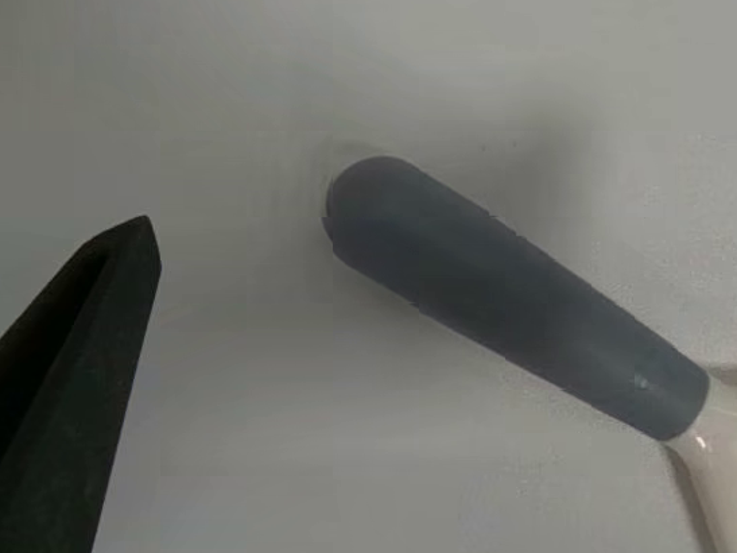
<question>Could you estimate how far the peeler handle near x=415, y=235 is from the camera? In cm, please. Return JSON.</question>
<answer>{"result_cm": 16.7}</answer>
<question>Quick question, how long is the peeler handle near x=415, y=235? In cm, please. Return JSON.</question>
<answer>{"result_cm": 8.9}</answer>
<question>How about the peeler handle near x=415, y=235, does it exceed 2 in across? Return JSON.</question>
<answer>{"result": false}</answer>
